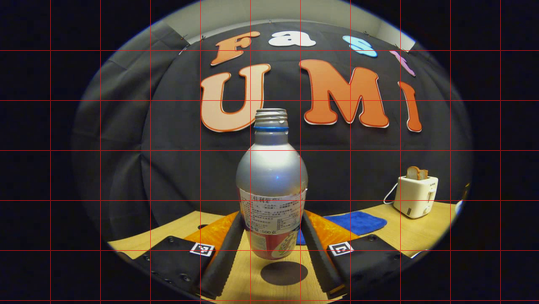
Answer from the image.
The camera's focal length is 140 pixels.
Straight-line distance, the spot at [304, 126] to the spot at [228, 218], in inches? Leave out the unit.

16.1

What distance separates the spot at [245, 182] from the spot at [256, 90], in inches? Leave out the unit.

18.6

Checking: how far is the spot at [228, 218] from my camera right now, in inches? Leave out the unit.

4.6

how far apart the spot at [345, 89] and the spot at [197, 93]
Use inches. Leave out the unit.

25.0

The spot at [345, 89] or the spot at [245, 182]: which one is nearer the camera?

spot at [245, 182]

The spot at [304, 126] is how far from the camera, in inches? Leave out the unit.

17.5

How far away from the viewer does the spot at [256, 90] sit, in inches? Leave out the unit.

17.9

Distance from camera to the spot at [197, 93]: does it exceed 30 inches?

nope

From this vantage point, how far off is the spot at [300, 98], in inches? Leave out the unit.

17.4

